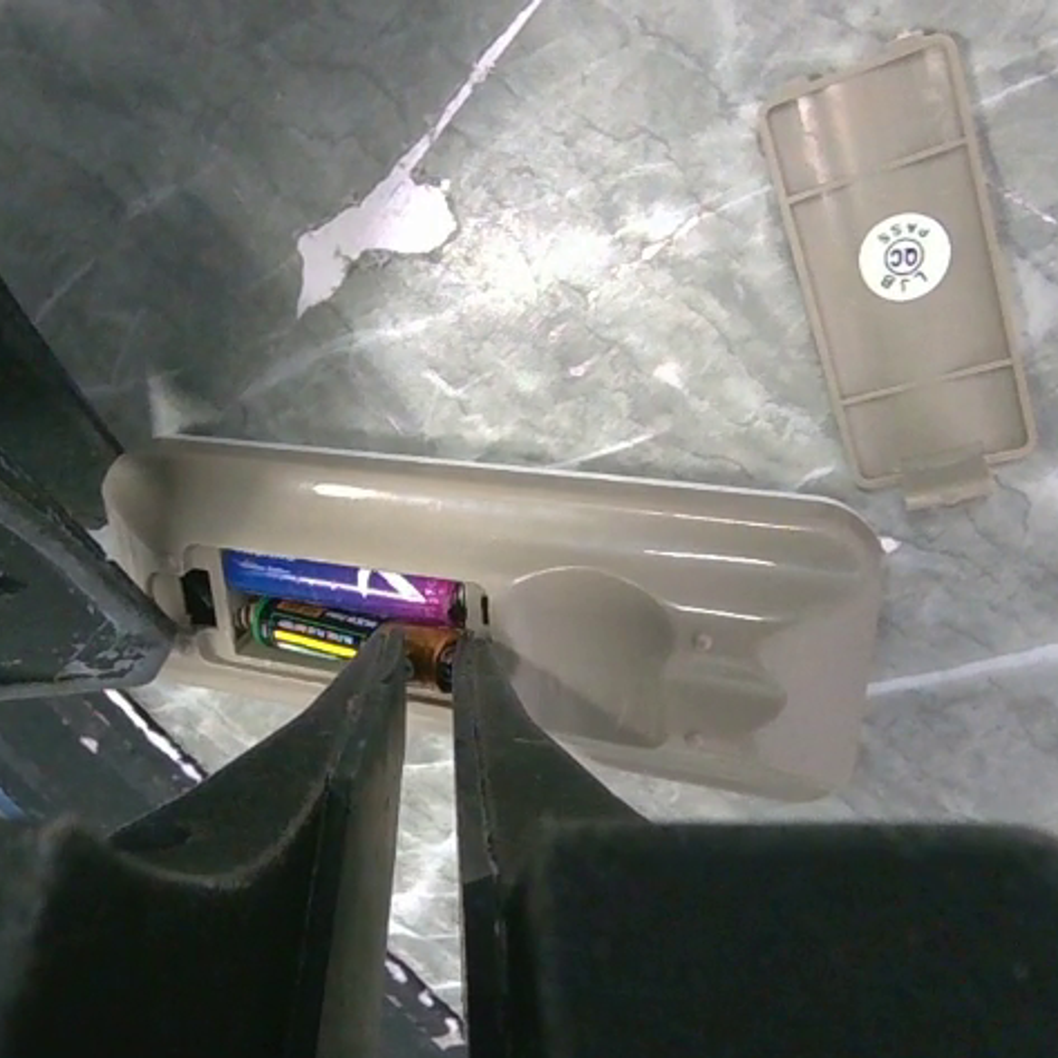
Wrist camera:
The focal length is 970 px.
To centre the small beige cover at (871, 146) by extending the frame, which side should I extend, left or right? right
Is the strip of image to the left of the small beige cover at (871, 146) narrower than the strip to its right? no
